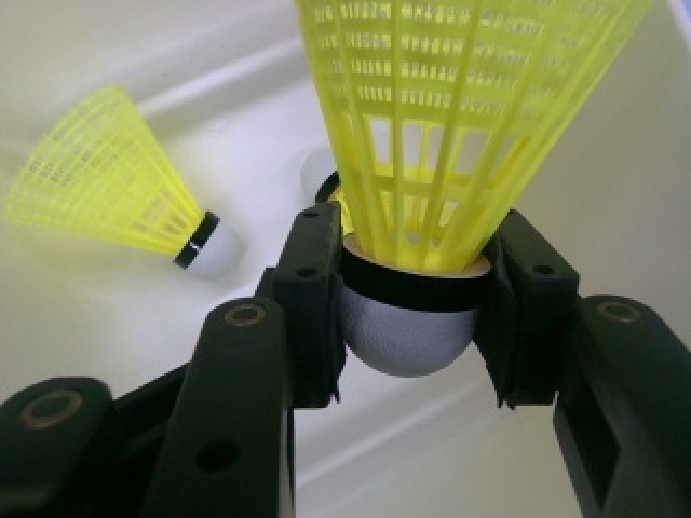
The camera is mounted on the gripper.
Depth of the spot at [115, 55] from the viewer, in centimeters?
21.8 cm

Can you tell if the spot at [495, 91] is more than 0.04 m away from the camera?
Yes

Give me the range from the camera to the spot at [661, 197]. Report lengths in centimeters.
23.7 cm

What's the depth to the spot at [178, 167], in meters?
0.220 m

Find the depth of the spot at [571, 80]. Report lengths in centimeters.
6.8 cm

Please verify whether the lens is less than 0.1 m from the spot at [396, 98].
Yes

